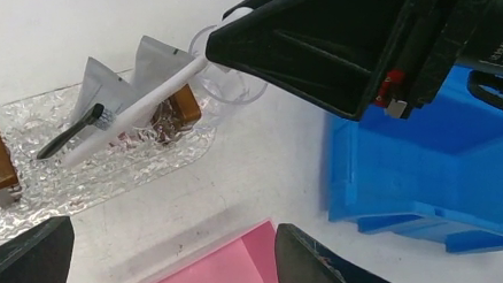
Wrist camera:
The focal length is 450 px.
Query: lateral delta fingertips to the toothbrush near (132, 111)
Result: 29 mm to the left
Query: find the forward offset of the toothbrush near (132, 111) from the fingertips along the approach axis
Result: Approximately 120 mm
